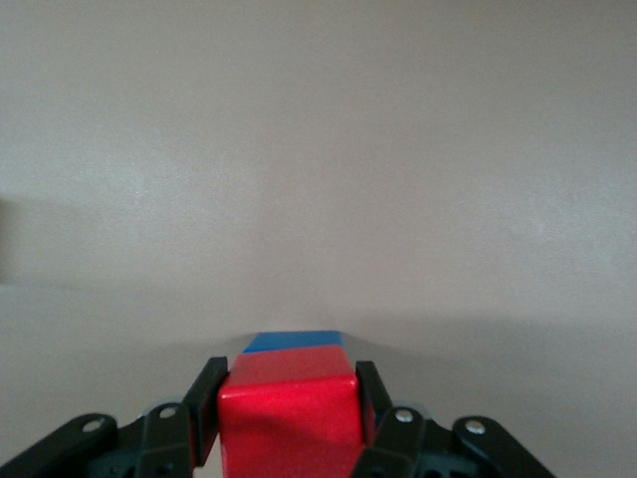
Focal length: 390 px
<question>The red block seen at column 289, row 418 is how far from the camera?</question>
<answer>Approximately 13.5 cm.</answer>
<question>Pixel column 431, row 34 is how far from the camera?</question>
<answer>Approximately 23.9 cm.</answer>
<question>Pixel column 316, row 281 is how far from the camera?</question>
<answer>Approximately 23.4 cm.</answer>
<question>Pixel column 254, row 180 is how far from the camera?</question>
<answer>Approximately 23.7 cm.</answer>
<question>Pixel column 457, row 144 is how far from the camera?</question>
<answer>Approximately 23.6 cm.</answer>
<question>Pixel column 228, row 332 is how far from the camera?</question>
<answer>Approximately 23.4 cm.</answer>
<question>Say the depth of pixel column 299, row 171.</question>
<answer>23.7 cm or so.</answer>
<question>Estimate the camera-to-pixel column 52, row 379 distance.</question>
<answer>Depth: 23.4 cm.</answer>
